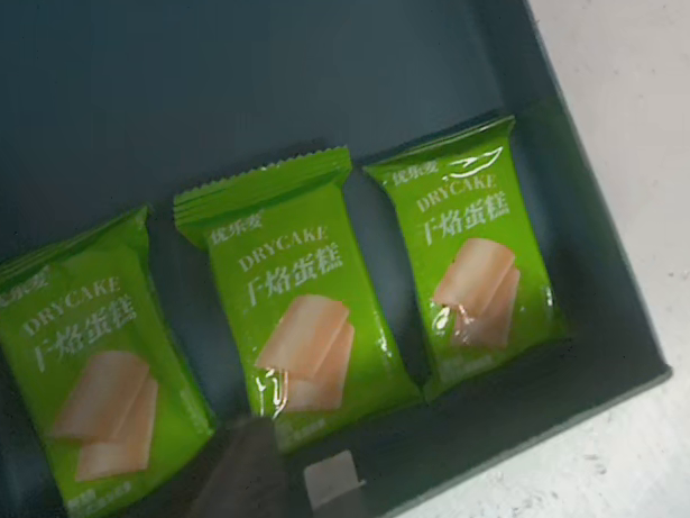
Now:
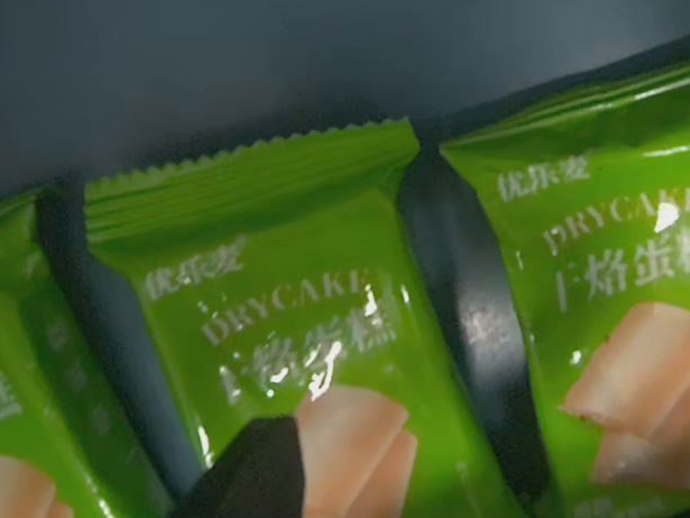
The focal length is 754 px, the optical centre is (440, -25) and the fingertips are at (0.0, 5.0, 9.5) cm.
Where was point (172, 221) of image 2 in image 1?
[223, 209]
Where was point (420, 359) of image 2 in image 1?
[355, 279]
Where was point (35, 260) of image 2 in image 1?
[145, 239]
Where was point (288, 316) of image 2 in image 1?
[285, 253]
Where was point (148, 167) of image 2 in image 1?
[210, 182]
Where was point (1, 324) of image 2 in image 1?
[129, 266]
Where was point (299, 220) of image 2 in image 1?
[291, 200]
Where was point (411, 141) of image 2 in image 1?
[348, 161]
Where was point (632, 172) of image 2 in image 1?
[460, 168]
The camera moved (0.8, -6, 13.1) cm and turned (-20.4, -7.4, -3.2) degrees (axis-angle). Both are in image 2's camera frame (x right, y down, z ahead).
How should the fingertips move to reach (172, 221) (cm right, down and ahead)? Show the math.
Same point in image 1: (223, 209)
Lens distortion: small
Without the rotation = (223, 209) rotated by (20.4, 7.4, 3.2) degrees = (328, -78)
Parallax in y = -78 − 221 = -299 px
Pixels from centre = -78 − (-25) = -53 px
Depth = (focal length × move down − pixels from centre × move ahead) ÷ parallax = (754 × (-6) − (-53) × 13.1) ÷ (-299) = (-4524 − (-694.3)) ÷ (-299) = -3829.7 ÷ (-299) = 12.8 cm
Right of the camera ≈ -4.6 cm
Down from the camera ≈ 3.9 cm
Offset = (right, down, depth) − fingertips = (-4.6, 3.9, 12.8) − (0.0, 5.0, 9.5) = (-4.6, -1.1, 3.3) cm
Would the fingertips close on that exact spot? no
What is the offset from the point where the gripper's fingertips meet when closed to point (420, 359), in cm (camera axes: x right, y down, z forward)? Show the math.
Same point in image 1: (355, 279)
Lens distortion: small
Without the rotation = (355, 279) rotated by (20.4, 7.4, 3.2) degrees = (448, -8)
Parallax in y = -8 − 359 = -367 px
Pixels from centre = -8 − (-25) = 17 px
Depth = (focal length × move down − pixels from centre × move ahead) ÷ parallax = (754 × (-6) − 17 × 13.1) ÷ (-367) = (-4524 − 222.7) ÷ (-367) = -4746.7 ÷ (-367) = 12.9 cm
Right of the camera ≈ -0.4 cm
Down from the camera ≈ 6.1 cm
Offset = (right, down, depth) − fingertips = (-0.4, 6.1, 12.9) − (0.0, 5.0, 9.5) = (-0.4, 1.1, 3.4) cm
Would the fingertips close on that exact spot? no
